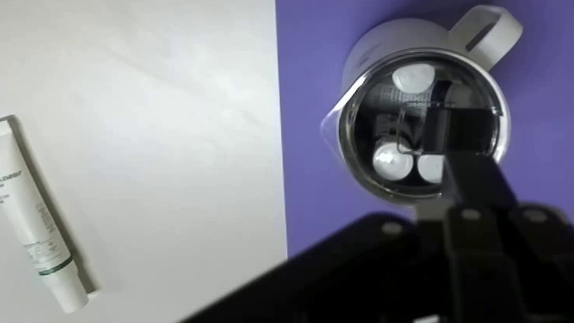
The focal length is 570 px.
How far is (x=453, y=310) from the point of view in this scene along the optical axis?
88mm

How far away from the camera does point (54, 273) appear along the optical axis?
1.409 feet

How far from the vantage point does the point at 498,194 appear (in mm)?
135

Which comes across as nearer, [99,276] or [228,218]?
[228,218]

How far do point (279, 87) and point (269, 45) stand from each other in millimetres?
28

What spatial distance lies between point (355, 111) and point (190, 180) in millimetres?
170

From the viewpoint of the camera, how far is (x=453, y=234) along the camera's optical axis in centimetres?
11.6

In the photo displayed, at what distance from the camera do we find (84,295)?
0.45 m

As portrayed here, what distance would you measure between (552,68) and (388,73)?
0.15 meters

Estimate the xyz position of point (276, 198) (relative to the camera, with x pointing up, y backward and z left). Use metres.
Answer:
(-0.026, -0.408, 0.006)

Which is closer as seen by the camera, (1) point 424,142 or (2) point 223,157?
(1) point 424,142

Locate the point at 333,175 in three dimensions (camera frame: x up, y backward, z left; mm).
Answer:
(-10, -394, -33)

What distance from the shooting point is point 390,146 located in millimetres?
288

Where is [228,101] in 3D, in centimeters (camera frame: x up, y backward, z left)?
(4.0, -38.3, 3.7)

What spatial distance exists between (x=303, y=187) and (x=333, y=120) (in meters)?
0.13

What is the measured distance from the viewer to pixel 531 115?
0.36 m

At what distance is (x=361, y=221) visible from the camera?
0.12 metres

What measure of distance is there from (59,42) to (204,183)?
0.13 meters

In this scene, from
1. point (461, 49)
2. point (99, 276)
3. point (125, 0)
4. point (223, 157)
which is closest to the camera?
point (461, 49)

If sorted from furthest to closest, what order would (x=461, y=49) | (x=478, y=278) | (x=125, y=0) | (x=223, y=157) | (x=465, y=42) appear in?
1. (x=223, y=157)
2. (x=125, y=0)
3. (x=465, y=42)
4. (x=461, y=49)
5. (x=478, y=278)

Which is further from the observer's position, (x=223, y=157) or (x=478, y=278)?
(x=223, y=157)

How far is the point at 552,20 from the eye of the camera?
1.099 feet

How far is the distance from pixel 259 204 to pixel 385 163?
14.2 cm
